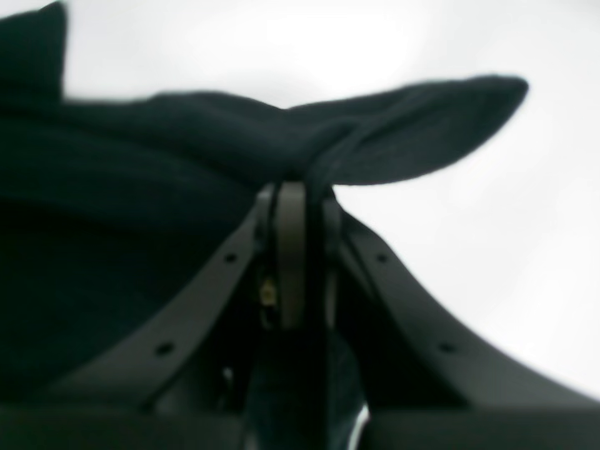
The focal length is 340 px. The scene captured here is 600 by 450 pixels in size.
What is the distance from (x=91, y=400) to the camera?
4.8cm

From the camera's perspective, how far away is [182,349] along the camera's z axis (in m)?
0.06

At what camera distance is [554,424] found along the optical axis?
3.8cm

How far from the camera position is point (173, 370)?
5.4 centimetres

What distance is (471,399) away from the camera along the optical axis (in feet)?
0.15

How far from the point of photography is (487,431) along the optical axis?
0.04 meters

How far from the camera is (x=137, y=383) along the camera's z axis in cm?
5.1

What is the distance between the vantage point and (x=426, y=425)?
3.8 centimetres

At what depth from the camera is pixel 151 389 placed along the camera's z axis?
50 mm
